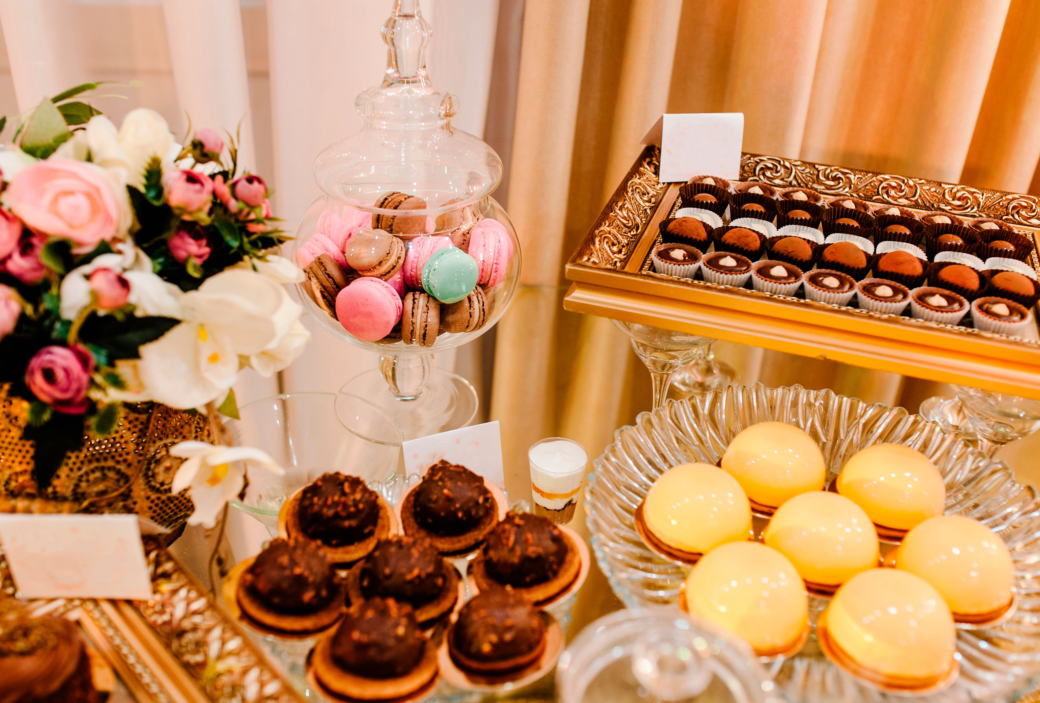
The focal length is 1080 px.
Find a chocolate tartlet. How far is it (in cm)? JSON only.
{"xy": [527, 558], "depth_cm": 56.7}
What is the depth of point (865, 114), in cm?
92.1
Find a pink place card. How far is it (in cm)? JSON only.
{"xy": [460, 451], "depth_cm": 71.0}
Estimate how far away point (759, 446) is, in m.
0.652
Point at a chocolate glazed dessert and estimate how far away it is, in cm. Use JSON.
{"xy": [407, 577], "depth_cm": 54.9}
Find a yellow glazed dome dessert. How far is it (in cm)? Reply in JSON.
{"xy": [890, 630], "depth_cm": 53.2}
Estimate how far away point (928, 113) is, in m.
0.882
